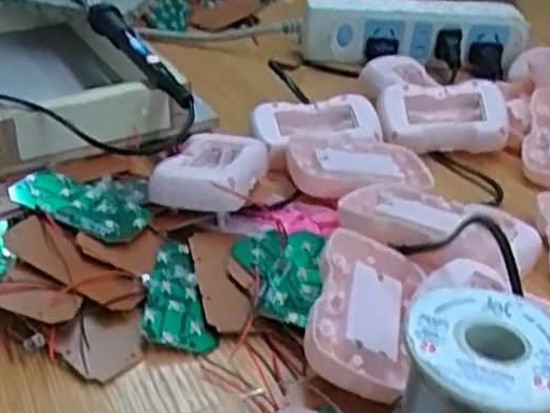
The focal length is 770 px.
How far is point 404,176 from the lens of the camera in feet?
1.595

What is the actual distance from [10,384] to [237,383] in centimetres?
9.9

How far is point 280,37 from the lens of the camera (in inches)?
27.33

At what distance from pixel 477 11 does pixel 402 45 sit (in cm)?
7.0

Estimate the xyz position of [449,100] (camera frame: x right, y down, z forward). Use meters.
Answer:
(0.123, -0.075, 0.547)

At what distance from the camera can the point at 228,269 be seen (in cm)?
39.2

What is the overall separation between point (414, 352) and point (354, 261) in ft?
0.350

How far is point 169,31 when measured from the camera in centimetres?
73.2

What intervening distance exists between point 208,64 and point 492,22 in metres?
0.259

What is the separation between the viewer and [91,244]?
38.6cm

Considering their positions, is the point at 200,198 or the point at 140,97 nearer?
the point at 200,198

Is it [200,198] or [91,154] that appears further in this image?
[91,154]

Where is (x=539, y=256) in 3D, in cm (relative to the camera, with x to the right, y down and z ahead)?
(14.5, 2.7, 42.6)

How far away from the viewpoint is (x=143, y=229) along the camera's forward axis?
40.9cm

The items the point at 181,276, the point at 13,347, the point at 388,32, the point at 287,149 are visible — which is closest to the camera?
the point at 13,347

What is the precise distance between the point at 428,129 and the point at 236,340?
0.248 meters

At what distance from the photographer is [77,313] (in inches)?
13.98

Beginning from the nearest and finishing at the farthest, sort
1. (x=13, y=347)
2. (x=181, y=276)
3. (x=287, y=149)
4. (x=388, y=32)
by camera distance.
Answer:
(x=13, y=347)
(x=181, y=276)
(x=287, y=149)
(x=388, y=32)

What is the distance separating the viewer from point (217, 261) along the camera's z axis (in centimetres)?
39.8

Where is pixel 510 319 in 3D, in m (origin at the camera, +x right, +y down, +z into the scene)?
(0.088, 0.042, 0.290)

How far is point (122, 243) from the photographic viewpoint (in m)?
0.394

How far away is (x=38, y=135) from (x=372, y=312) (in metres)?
0.248

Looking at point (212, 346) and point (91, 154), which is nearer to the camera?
point (212, 346)
